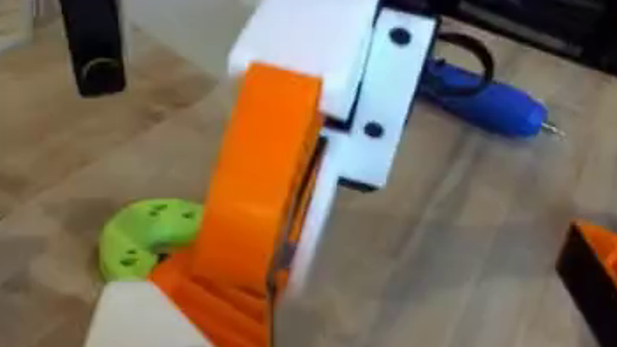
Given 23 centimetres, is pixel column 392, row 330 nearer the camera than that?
Nope.
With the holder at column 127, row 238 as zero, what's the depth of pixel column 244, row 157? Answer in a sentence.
I'd say -24.4 centimetres.
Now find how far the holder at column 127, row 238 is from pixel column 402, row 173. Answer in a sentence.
It's about 26.8 centimetres.
